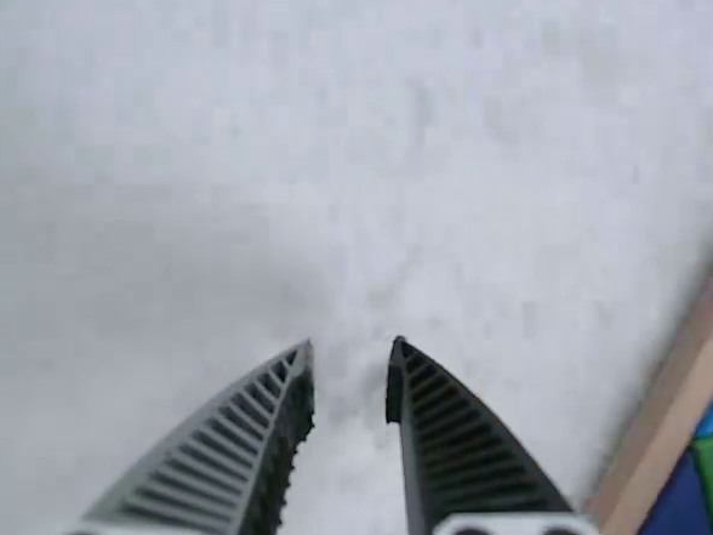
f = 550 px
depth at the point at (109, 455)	15.1 cm
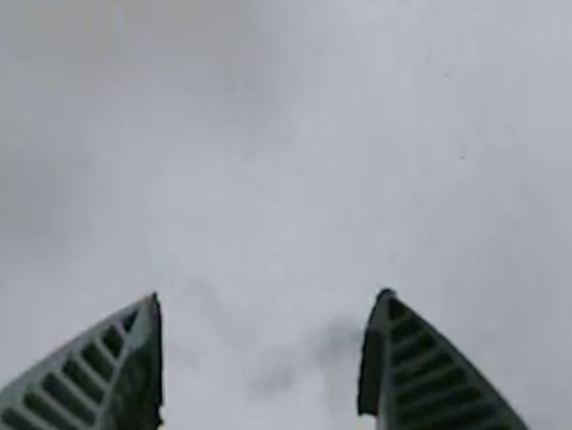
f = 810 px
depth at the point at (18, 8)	17.5 cm
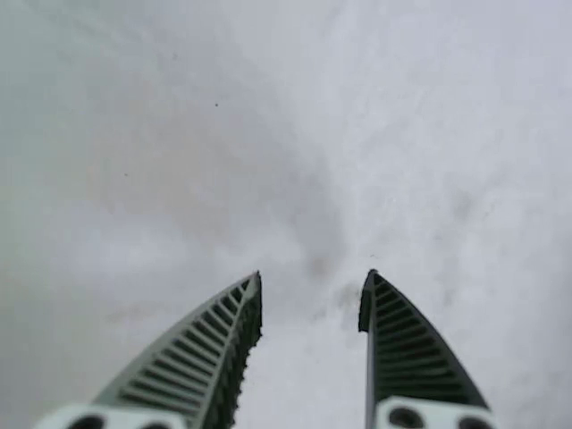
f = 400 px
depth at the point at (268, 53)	12.2 cm
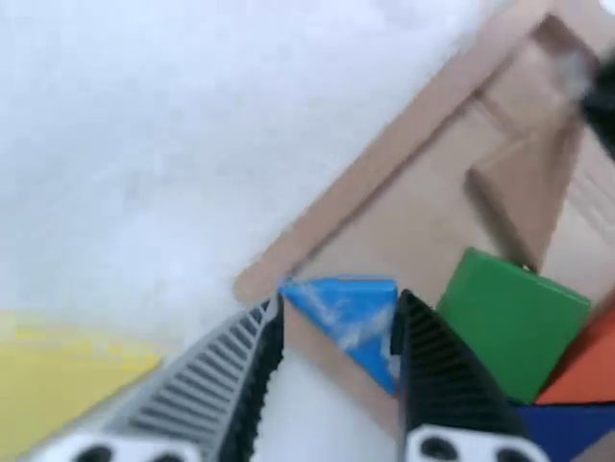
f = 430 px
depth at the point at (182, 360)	9.9 cm
